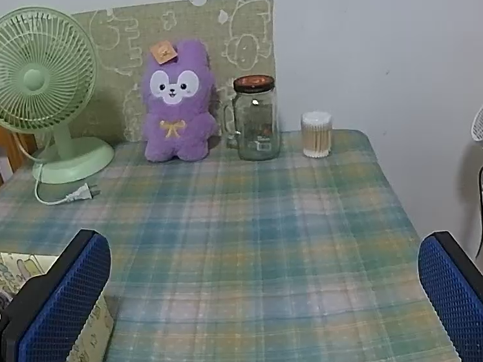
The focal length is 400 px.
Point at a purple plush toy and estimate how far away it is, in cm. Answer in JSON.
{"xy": [174, 89], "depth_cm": 70.3}
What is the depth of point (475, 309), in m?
0.07
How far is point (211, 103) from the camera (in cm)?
78.3
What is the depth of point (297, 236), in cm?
50.8
